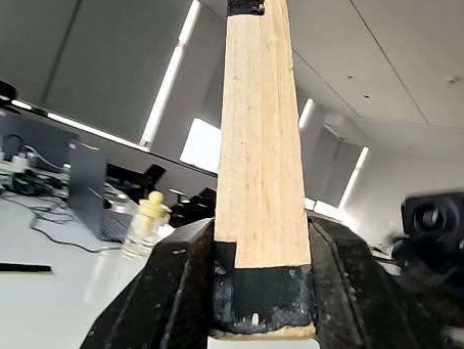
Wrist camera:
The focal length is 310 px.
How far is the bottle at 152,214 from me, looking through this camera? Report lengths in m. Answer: 0.804m
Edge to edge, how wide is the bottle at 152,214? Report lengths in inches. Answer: 2.8in
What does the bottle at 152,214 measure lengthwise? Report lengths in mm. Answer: 176mm
